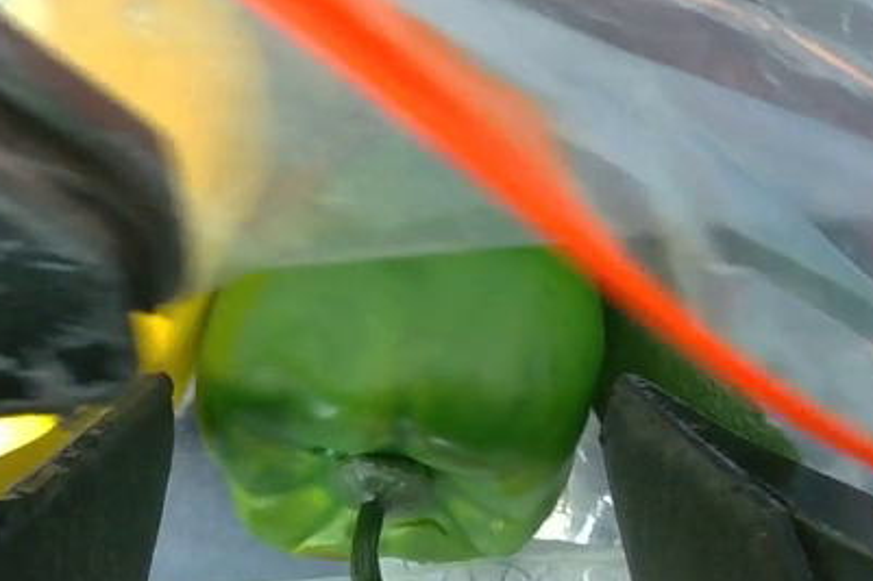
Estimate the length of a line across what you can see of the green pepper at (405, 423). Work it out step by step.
True size ≈ 5.6 cm
Edges: (391, 260), (418, 559)
Size in the image = sqrt((418 - 391)^2 + (559 - 260)^2) = 300 px
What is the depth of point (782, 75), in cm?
22.6
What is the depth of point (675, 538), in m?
0.112
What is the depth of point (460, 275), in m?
0.145
